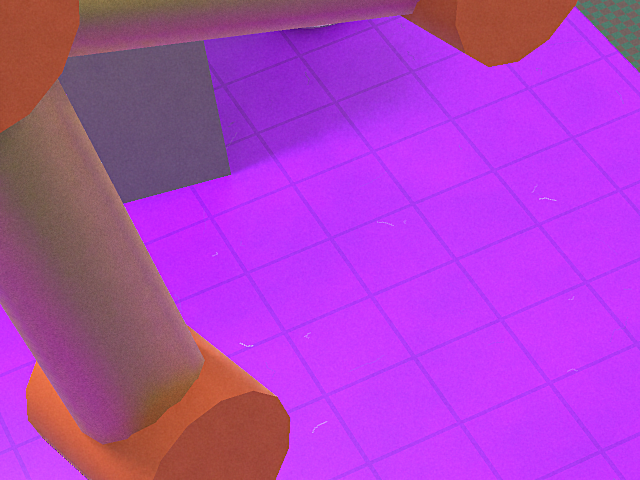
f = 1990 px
(1) Measure pixel (244,19) to pixel (509,71), straight line. In centimeters, please.
Solution: Roughly 55.0 centimeters.
(2) Measure pixel (609,368) to pixel (123,179), straight line. In centimeters, please.
Solution: Roughly 32.4 centimeters.
(3) Measure pixel (134,469) to pixel (68,172), straight line. In centimeters, please.
Solution: Roughly 16.5 centimeters.
(4) Camera-wise, pixel (509,71) or pixel (609,368), which is closer?
Solution: Pixel (609,368).
(5) Okay, pixel (123,179) versus pixel (244,19): which one's closer to the camera?
Solution: Pixel (244,19).
(6) What is the depth value of pixel (68,172) (centimeters)?
Solution: Roughly 73.9 centimeters.
(7) Verify: pixel (134,469) has smaller depth from the camera than pixel (403,321).
Solution: Yes.
